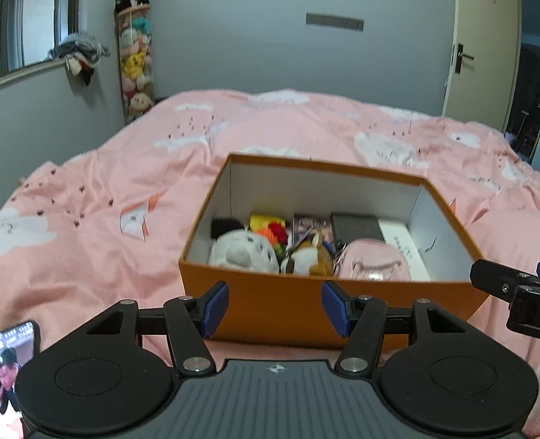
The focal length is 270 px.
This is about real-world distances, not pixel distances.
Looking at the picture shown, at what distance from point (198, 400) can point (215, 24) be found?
1825mm

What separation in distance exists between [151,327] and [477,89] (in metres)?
2.223

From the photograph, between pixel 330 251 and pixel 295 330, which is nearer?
pixel 295 330

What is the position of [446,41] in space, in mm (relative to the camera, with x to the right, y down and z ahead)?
(1188, -1219, 1214)

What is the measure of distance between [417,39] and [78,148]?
2.184 metres

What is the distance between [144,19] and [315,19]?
109.5cm

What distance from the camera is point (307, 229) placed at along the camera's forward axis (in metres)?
0.348

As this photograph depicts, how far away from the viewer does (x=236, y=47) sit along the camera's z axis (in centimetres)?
141.8

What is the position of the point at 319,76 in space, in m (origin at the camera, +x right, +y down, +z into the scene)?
(0.311, -0.903, 1.504)

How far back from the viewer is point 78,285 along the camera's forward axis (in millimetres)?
193

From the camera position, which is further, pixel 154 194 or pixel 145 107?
pixel 145 107

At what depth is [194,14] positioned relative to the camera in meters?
1.279

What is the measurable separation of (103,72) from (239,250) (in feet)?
5.691

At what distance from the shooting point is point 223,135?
0.510 meters

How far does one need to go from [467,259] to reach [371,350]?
0.243 meters

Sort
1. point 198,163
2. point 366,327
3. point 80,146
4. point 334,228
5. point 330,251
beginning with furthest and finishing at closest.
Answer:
point 80,146, point 198,163, point 334,228, point 330,251, point 366,327

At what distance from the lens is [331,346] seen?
228 mm

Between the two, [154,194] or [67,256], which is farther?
[154,194]

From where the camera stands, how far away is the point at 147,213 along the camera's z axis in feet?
1.206

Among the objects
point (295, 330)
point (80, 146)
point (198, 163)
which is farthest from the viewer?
point (80, 146)

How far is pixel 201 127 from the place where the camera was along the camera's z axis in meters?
0.670

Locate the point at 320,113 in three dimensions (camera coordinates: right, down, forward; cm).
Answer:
(11.8, -25.0, 58.8)

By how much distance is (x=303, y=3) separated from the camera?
48.09 inches
